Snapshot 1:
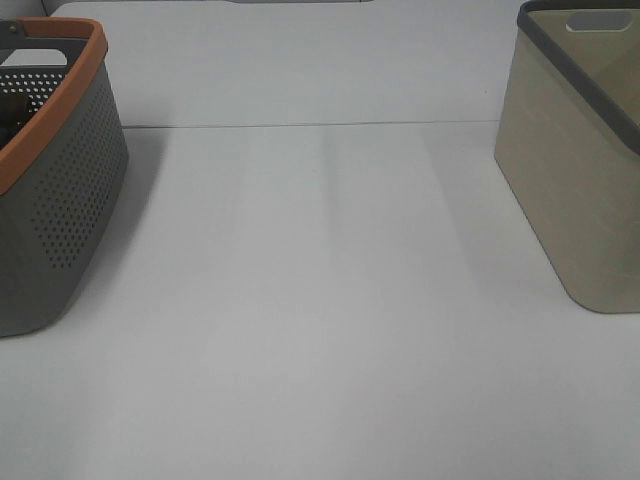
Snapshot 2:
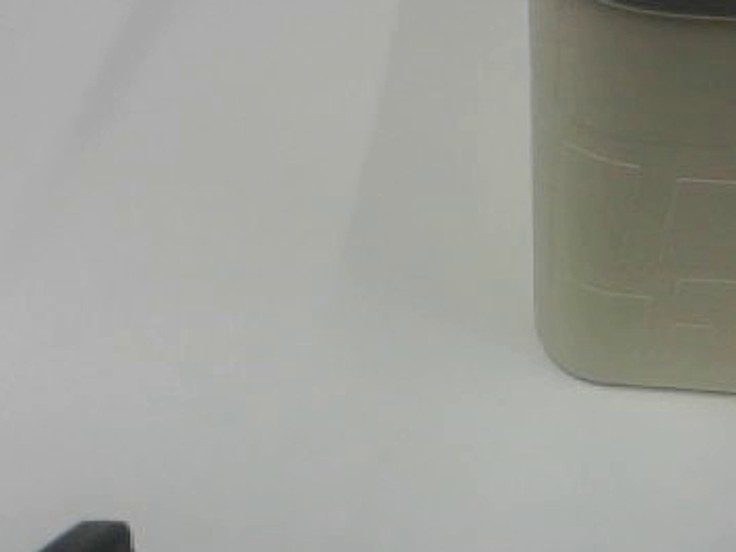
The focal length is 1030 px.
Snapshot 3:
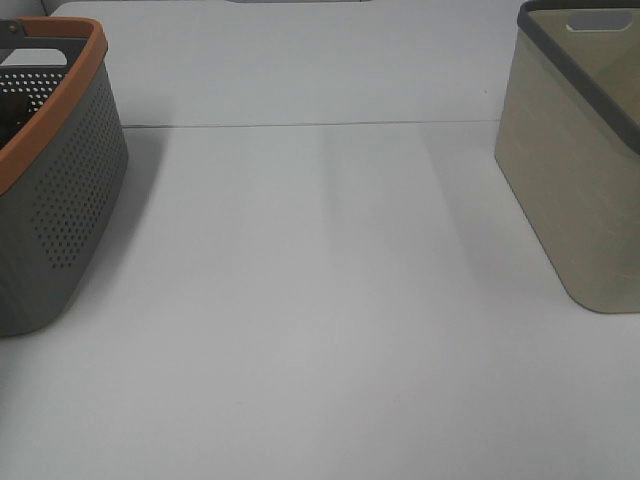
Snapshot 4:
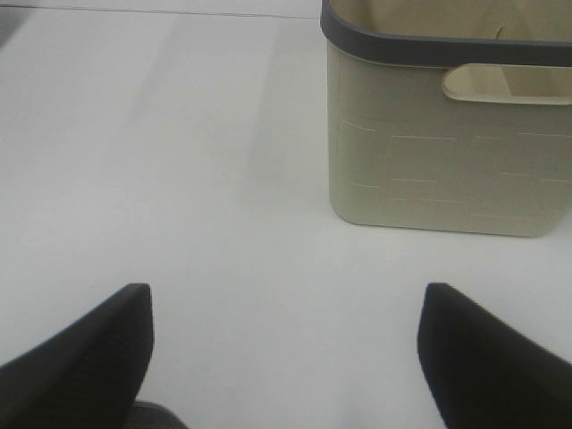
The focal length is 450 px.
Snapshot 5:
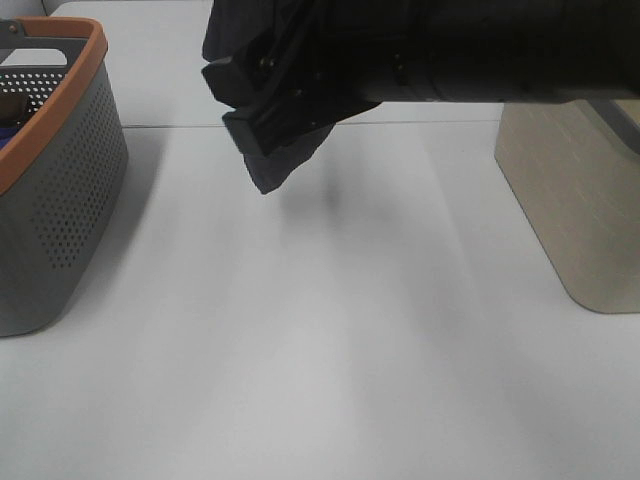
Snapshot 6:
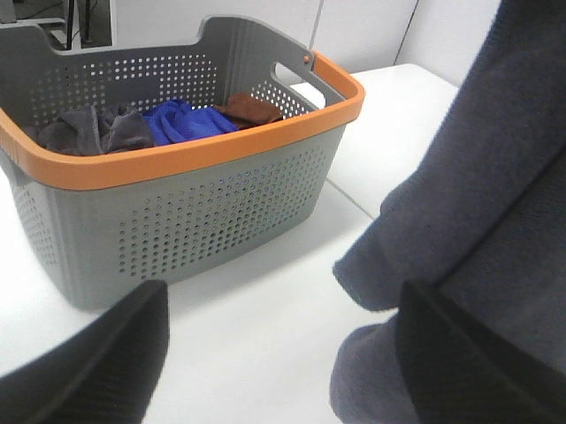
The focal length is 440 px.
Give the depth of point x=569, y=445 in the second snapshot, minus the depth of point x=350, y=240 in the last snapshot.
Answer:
-19.3 cm
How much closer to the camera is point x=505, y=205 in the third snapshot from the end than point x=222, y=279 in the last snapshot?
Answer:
12.6 cm
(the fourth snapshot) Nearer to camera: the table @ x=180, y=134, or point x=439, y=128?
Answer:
Point x=439, y=128
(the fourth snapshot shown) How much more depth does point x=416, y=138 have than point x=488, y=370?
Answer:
23.5 cm
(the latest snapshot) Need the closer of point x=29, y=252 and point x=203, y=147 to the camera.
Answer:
Point x=203, y=147
